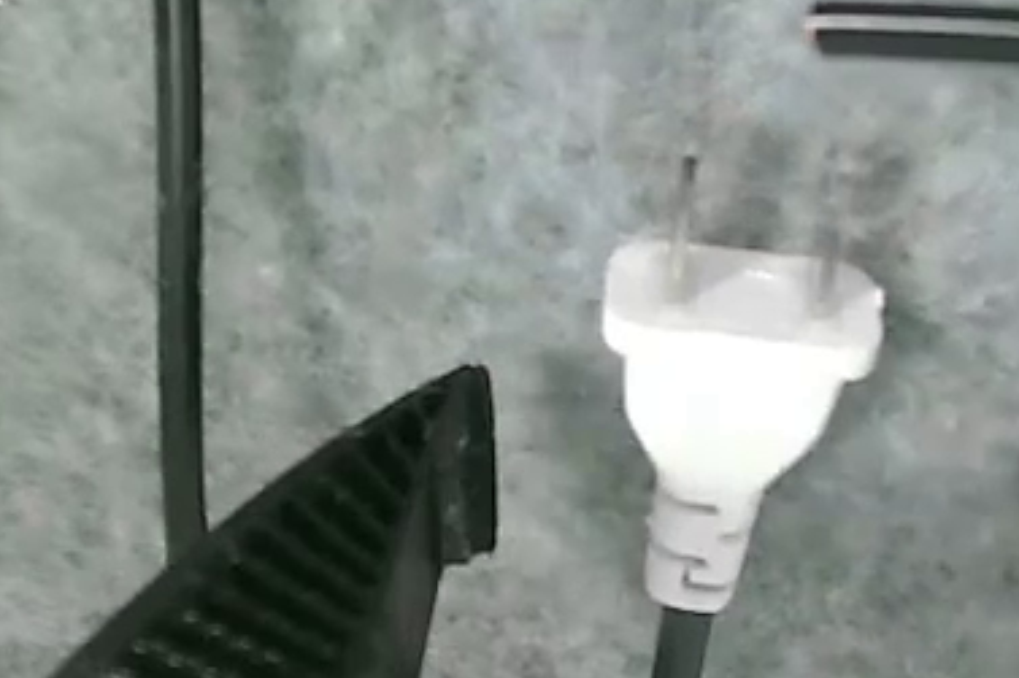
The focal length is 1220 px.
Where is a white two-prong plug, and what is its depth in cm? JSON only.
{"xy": [739, 341], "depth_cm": 11.2}
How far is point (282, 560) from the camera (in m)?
0.096
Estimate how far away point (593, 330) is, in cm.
12.3
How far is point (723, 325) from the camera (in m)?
0.113
